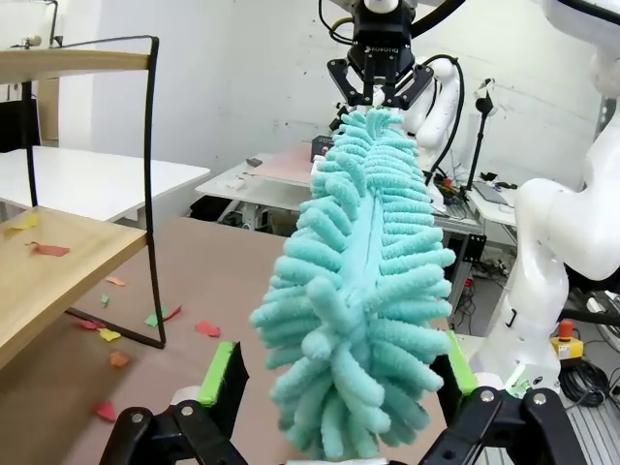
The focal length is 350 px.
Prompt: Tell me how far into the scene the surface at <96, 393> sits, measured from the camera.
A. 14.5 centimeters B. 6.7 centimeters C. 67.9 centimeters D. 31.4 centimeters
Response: D. 31.4 centimeters

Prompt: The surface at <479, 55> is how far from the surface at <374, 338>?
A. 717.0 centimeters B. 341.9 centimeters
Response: B. 341.9 centimeters

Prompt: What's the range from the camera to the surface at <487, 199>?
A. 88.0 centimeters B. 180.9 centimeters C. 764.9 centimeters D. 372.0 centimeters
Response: B. 180.9 centimeters

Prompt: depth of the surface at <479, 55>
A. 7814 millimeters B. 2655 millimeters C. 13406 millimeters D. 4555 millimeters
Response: B. 2655 millimeters

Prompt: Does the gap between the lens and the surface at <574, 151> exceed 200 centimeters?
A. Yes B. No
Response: A. Yes

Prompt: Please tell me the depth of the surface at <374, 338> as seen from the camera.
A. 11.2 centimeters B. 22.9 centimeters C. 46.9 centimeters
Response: A. 11.2 centimeters

